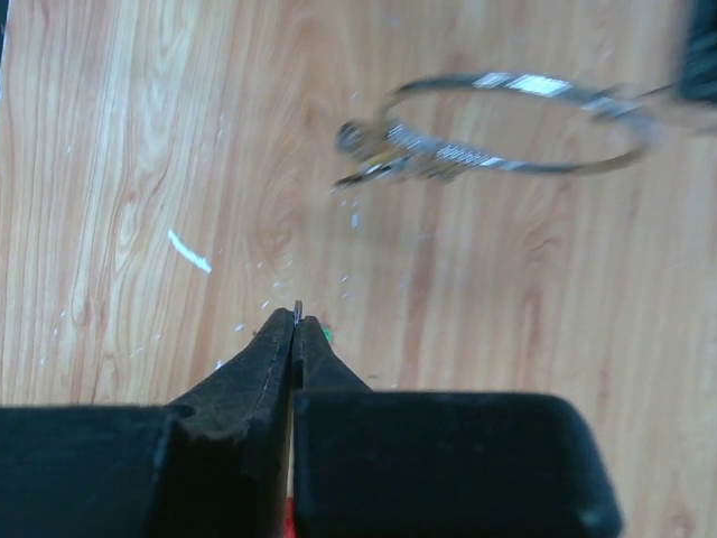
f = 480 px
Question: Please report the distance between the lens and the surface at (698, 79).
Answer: I'd say 4.1 in.

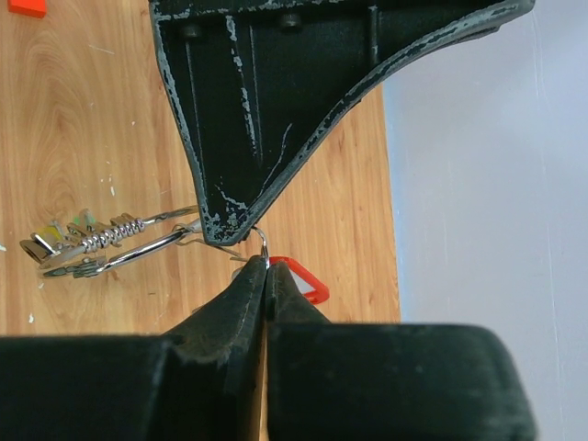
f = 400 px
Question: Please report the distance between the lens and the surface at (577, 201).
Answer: I'd say 21.2 in.

